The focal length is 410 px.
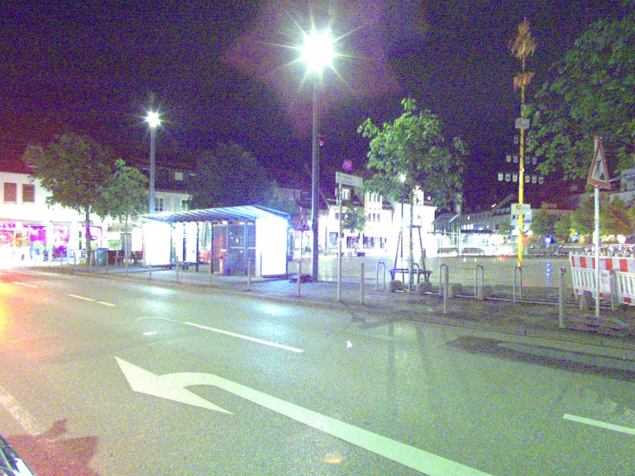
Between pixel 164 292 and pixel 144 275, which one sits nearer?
pixel 164 292

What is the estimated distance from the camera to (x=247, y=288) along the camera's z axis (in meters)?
12.5

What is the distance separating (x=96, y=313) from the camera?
8.51 meters

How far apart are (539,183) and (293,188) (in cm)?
3204

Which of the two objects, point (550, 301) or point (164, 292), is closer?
point (550, 301)

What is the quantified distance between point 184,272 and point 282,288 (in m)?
8.82

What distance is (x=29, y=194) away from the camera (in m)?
34.0

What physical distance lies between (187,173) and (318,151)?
31.5 meters

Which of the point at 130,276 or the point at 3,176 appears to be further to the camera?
the point at 3,176

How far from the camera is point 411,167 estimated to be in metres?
12.1

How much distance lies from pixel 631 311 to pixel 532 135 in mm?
4123

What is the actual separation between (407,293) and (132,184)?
61.7 ft

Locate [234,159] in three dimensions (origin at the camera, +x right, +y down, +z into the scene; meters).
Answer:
(-6.74, -6.18, 33.51)

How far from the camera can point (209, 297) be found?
1129 centimetres

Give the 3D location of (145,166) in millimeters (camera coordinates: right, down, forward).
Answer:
(-16535, -6659, 39661)

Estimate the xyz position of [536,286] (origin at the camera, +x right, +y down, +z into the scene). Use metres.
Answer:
(6.63, 1.43, 12.37)

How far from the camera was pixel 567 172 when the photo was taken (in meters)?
9.44

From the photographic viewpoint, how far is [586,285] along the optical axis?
9202mm

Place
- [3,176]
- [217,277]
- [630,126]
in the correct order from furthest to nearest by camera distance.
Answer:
[3,176]
[217,277]
[630,126]

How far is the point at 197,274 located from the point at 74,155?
1453cm

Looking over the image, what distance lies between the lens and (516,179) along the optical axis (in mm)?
22859

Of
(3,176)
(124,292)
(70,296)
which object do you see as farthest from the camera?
(3,176)

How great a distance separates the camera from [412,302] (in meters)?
9.42
